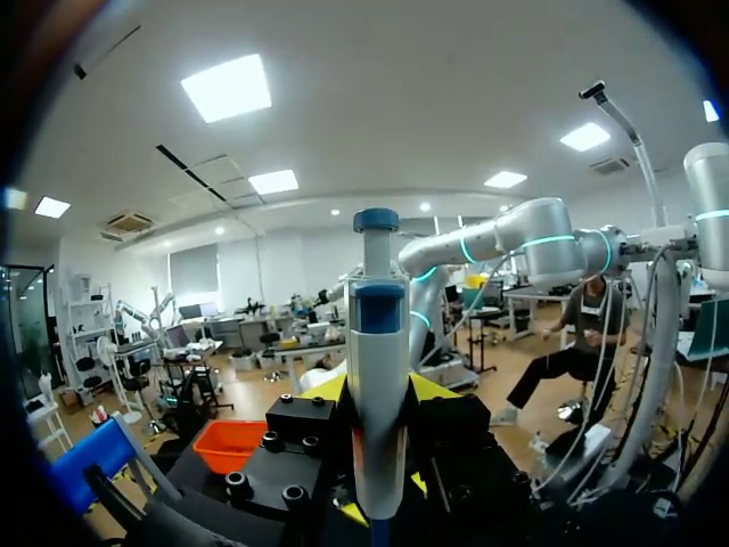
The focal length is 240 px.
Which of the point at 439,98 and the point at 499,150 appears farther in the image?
the point at 499,150

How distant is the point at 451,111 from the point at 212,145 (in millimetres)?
2277

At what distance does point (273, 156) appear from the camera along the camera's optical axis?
7.233ft

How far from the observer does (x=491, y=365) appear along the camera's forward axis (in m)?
2.551

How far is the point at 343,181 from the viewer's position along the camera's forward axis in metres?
3.266

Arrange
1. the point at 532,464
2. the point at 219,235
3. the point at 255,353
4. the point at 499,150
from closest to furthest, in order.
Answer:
the point at 532,464 < the point at 499,150 < the point at 255,353 < the point at 219,235

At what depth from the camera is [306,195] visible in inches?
140.80

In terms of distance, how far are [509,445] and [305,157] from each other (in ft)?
10.667

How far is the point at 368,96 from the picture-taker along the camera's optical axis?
151.9 centimetres

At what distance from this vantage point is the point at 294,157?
2.327 metres

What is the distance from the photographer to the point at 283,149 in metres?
2.117

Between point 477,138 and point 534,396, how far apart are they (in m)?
2.750

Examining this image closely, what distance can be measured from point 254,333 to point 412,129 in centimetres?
376.0

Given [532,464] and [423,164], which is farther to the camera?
[423,164]

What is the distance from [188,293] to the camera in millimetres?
4354

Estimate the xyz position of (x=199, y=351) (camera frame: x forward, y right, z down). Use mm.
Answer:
(1614, -1508, 566)

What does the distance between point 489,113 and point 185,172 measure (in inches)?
127.65

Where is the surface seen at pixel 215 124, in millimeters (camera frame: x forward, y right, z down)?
(1353, -1344, -1349)

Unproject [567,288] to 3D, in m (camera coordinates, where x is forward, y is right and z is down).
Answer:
(2.292, 2.354, 0.042)

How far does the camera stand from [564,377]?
1.739 meters

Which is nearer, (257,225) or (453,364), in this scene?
(453,364)

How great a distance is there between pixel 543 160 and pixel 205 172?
4.469 meters

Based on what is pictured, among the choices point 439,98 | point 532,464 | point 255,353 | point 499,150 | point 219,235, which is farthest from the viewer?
point 219,235
